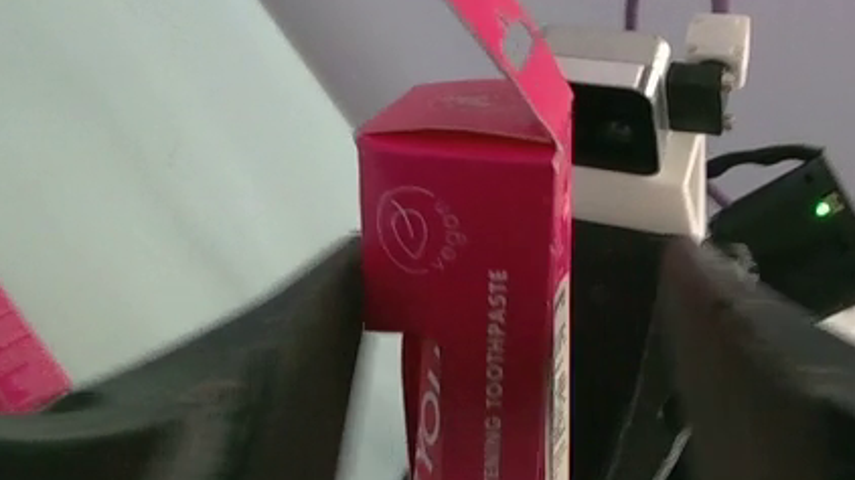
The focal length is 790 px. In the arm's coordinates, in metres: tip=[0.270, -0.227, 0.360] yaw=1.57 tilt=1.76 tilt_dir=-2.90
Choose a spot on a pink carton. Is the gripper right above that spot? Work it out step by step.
Pink carton: at (467, 171)
Spot straight below the gripper: below the picture
Gap right in the picture: about -0.027 m
Gap up in the picture: about -0.017 m, after correcting for the viewing angle (in raw pixels, the point is above the landing spot)
Picture right, in the arm's axes = (cos(yaw), sin(yaw)) = (cos(1.57), sin(1.57)) = (0.001, 1.000)
Picture up, in the arm's axes = (-sin(yaw), cos(yaw)) = (-1.000, 0.001)
Move = gap right * picture right + gap up * picture up = -0.027 * (0.001, 1.000) + (-0.017) * (-1.000, 0.001) = (0.017, -0.027) m
New position = tip + move = (0.270, -0.227) + (0.017, -0.027) = (0.287, -0.254) m
Distance to move = sqrt(0.017^2 + (-0.027)^2) = 0.032 m
Lined up (within 0.02 m)? 0.032 >= 0.02, so no
